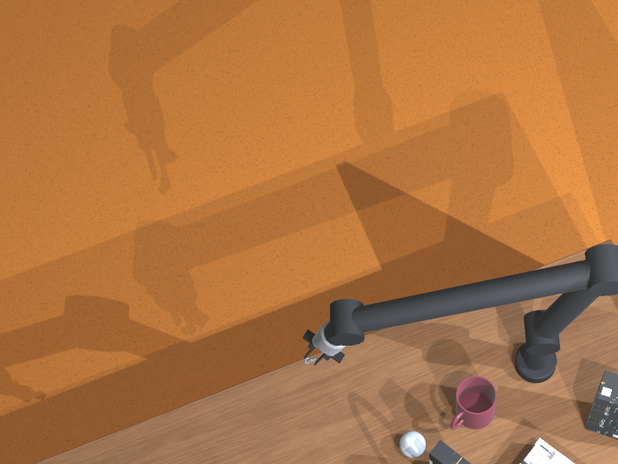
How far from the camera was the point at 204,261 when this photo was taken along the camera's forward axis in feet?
11.642

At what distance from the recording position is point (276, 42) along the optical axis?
387.1 centimetres

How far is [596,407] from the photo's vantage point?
8.036 ft

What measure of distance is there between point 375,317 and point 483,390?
1.310ft

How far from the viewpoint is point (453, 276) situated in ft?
11.311

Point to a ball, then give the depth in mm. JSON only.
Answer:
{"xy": [412, 444], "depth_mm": 2561}

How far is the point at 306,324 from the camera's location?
3.427 metres

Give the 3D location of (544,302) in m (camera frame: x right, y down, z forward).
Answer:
(0.542, 0.162, 2.733)

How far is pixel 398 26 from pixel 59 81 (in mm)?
1120

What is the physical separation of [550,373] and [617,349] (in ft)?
0.567

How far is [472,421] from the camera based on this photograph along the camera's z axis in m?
2.569

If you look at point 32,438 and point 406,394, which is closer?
point 406,394

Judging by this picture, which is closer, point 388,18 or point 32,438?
point 32,438

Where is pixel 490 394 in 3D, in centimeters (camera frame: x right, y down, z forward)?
(39.8, 35.4, 260.0)

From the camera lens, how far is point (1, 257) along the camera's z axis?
11.882 feet

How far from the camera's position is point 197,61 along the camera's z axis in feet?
12.695

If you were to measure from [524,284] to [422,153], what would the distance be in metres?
1.432

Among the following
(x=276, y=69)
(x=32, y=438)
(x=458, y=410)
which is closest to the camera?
(x=458, y=410)
